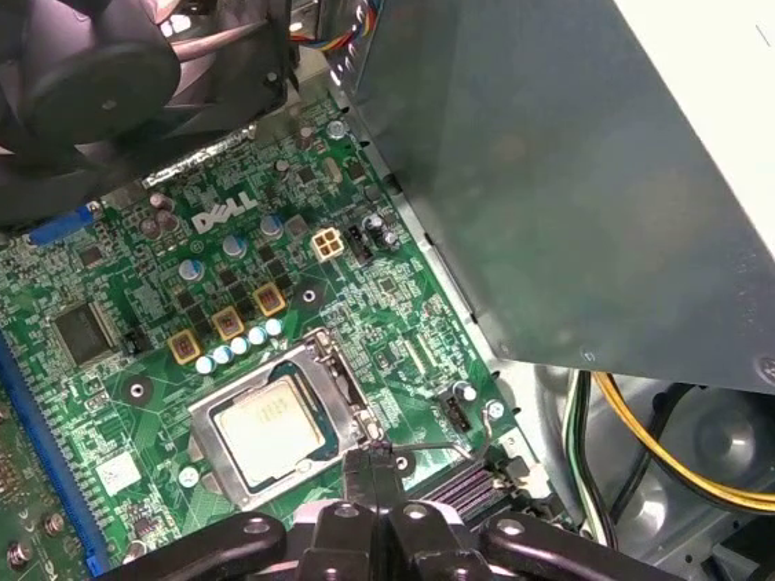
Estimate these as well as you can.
The CPU socket at [284, 423] — how wide is it in reality? No need to be exact.
5 centimetres

From this vantage point, how far off is the black fan at [76, 99]? No need to be exact.
12 centimetres

